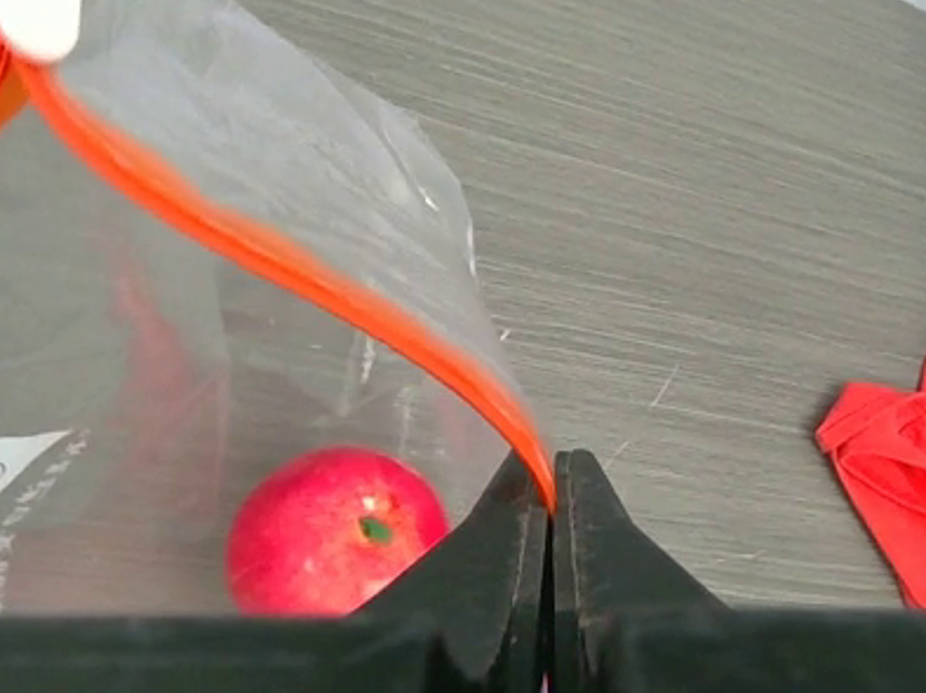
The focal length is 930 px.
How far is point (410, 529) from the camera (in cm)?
32.0
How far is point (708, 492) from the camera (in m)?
0.478
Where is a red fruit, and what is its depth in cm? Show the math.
Location: (344, 520)
Endpoints: (240, 603), (405, 466)
Size in the image = sqrt((405 - 240)**2 + (603 - 466)**2) = 214 px
Physical size ~ 7.1 cm
Depth = focal length * physical size / size in the image = 930 * 7.1 / 214 = 30.9 cm
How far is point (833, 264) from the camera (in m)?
0.553
